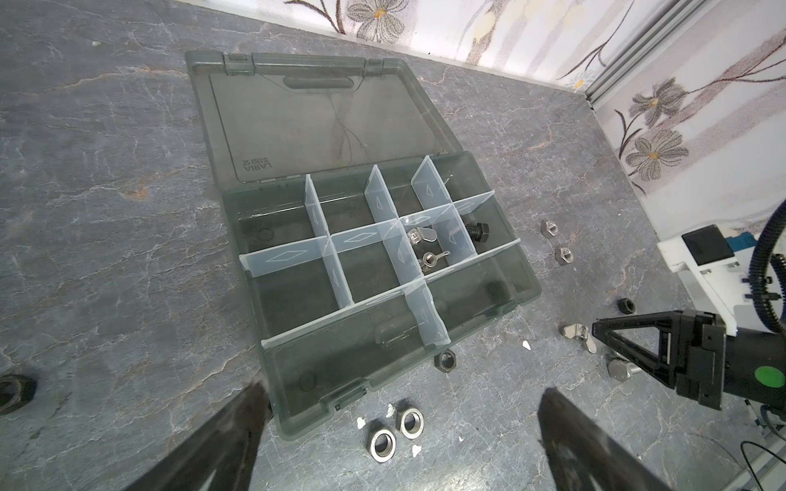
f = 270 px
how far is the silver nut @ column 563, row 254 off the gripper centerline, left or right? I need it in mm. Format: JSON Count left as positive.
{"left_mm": -253}
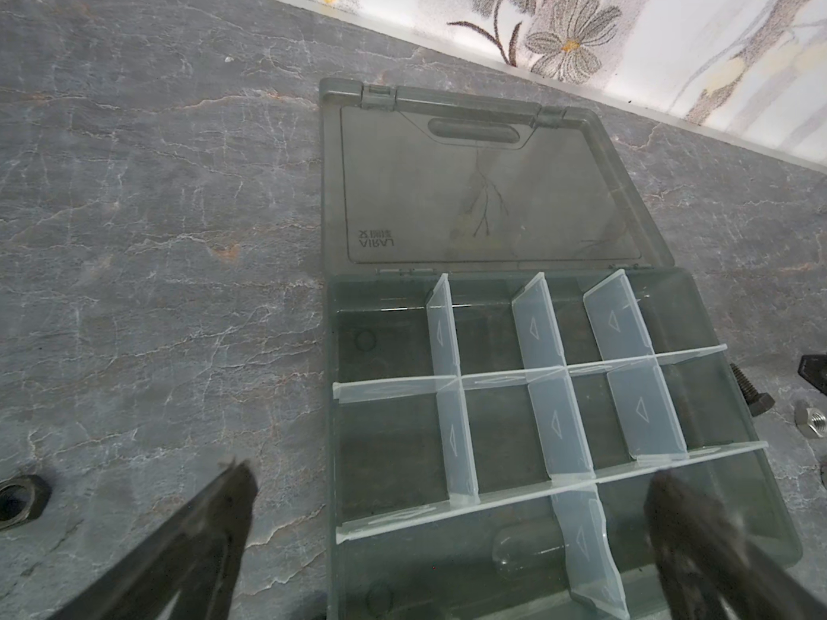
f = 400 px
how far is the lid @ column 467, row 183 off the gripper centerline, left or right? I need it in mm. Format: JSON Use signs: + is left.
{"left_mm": -24}
